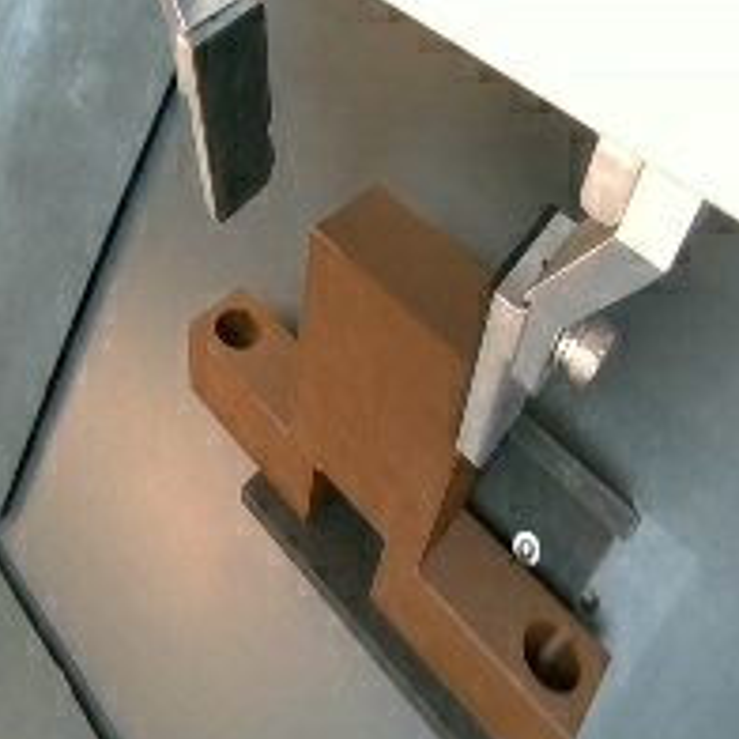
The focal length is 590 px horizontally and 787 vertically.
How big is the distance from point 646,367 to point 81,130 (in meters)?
0.276

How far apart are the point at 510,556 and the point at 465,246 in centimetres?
9.7

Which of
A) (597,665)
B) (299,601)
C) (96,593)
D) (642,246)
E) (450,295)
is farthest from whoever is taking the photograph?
(96,593)

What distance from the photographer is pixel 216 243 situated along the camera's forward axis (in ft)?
0.967

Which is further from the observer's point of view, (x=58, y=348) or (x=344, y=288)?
(x=58, y=348)

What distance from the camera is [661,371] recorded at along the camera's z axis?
0.724 feet

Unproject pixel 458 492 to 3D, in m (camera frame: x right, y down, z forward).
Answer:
(0.028, 0.030, 0.192)

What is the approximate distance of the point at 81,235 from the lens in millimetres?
309

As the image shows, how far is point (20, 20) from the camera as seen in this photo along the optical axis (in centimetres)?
27.8

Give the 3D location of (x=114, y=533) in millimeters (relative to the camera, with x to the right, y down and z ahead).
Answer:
(-139, 67, 307)

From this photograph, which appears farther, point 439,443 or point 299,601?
point 299,601

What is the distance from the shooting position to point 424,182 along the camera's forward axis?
0.258m

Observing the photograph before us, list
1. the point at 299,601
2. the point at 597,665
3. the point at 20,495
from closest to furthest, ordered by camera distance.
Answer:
the point at 597,665, the point at 299,601, the point at 20,495

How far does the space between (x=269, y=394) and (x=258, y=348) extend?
19 millimetres

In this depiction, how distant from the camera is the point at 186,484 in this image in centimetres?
29.2

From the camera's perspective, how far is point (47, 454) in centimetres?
32.9

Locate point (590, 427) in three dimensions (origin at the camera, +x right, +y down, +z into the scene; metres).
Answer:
(0.082, 0.017, 0.228)

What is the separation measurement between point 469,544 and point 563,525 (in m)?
0.040

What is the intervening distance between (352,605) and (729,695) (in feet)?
0.428

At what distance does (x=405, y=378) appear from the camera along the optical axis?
16.6cm

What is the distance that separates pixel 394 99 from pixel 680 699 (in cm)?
20.9

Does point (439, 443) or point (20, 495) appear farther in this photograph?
point (20, 495)

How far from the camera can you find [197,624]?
0.931 feet
